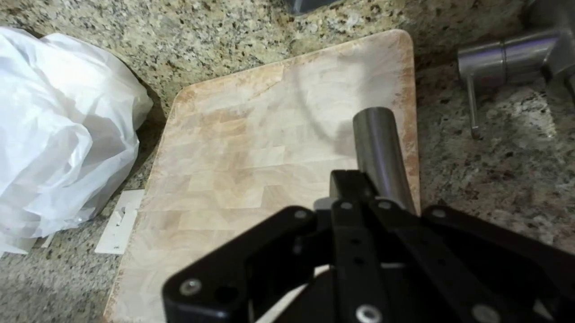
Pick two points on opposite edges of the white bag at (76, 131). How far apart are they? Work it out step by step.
True size ~ 30.1 cm
Edges: (76, 38), (76, 227)
Size in the image = 227 - 38 = 189 px
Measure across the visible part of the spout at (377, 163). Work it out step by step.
True size ~ 2.3 cm
Edges: (358, 168), (402, 158)
Size in the image = sqrt((402 - 358)**2 + (168 - 158)**2) = 45 px
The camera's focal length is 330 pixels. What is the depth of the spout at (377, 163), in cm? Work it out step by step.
Depth = focal length * true size / size in the image = 330 * 2.3 / 45 = 16.9 cm
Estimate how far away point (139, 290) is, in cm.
39.5
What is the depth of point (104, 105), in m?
0.501
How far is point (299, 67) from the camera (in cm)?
43.5
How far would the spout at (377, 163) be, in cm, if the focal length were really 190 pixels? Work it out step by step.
Depth = focal length * true size / size in the image = 190 * 2.3 / 45 = 9.7 cm
